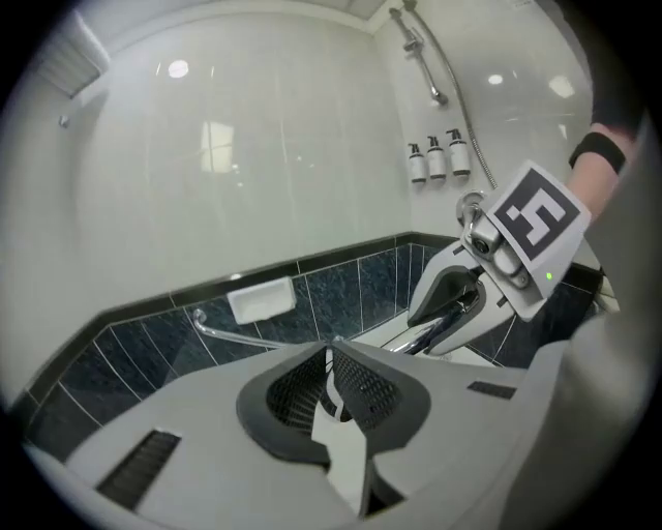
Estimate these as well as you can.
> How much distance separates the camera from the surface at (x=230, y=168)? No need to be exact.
39 cm
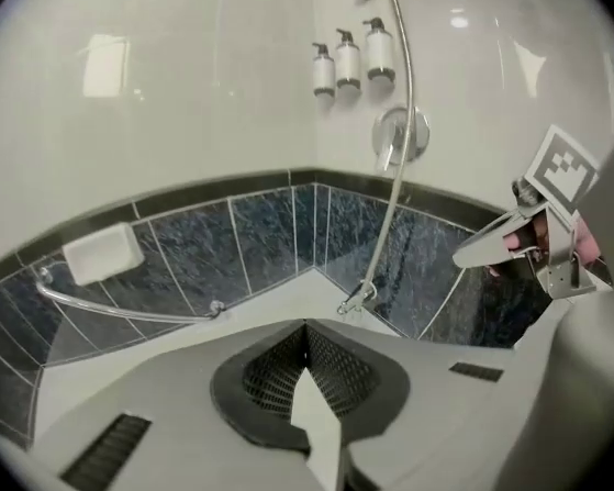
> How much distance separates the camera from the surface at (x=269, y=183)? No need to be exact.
51 cm
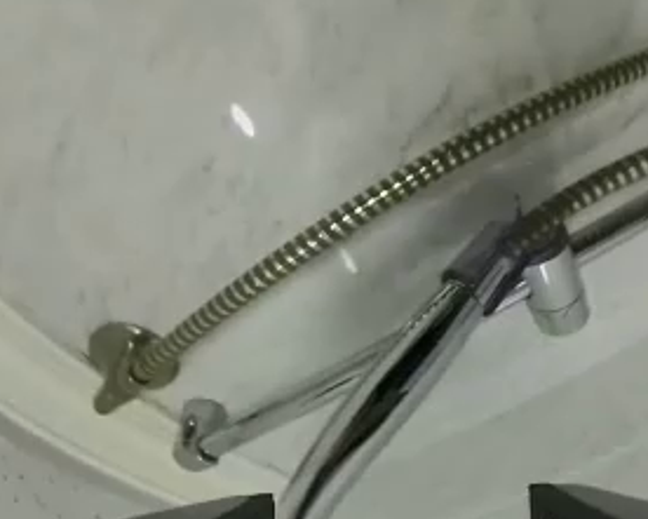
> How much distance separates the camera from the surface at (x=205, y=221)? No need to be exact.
23 cm
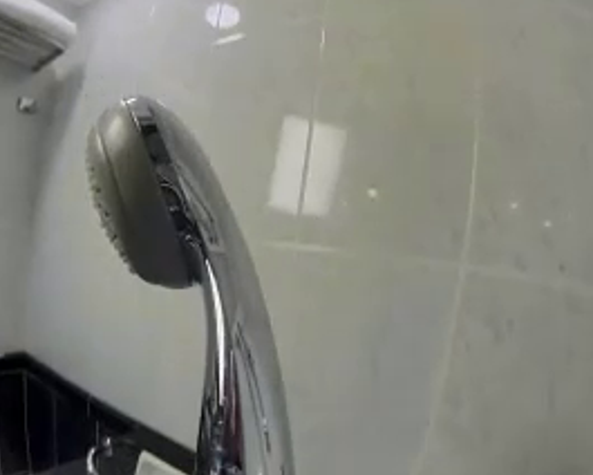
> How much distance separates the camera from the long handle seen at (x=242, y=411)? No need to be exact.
8 cm
